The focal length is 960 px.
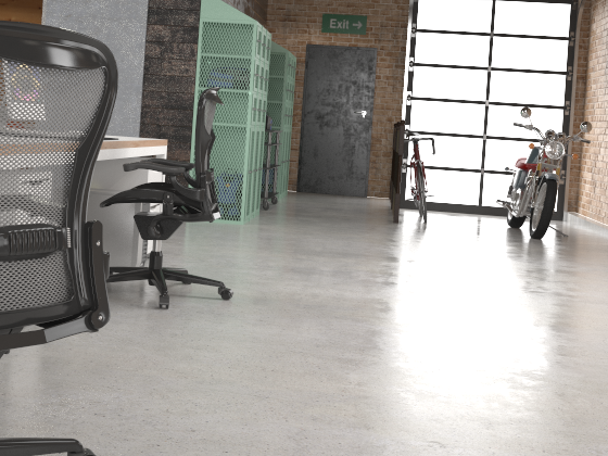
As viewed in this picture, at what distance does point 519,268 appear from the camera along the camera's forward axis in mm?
7077

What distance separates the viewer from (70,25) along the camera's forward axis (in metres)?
8.59

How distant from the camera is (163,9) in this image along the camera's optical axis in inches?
336

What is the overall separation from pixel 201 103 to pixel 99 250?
2.46 meters

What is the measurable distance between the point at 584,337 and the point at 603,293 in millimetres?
1538

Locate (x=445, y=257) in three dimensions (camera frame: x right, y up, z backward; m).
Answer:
(1.07, -0.22, -7.39)

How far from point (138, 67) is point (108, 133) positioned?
2.15ft

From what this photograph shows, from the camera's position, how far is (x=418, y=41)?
1335cm

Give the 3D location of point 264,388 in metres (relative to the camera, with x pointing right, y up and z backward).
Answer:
(-0.14, -0.55, -3.39)

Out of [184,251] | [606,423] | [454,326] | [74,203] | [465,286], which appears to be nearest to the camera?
[74,203]

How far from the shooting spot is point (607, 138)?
11790mm

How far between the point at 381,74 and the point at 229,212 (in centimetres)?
536

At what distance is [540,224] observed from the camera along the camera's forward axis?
9.46 m

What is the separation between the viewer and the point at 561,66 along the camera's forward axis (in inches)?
521

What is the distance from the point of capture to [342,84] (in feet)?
44.0

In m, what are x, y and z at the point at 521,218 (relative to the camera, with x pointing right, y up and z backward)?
(2.43, 0.11, -10.94)

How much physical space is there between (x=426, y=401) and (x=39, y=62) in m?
1.97

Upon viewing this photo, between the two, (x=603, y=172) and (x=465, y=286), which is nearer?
(x=465, y=286)

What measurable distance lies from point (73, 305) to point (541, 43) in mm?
12010

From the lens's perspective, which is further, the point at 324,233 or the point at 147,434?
the point at 324,233

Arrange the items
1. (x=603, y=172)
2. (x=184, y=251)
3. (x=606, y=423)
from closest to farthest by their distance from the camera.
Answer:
(x=606, y=423) < (x=184, y=251) < (x=603, y=172)

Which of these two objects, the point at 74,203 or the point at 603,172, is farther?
the point at 603,172

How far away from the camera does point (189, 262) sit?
6.18 metres
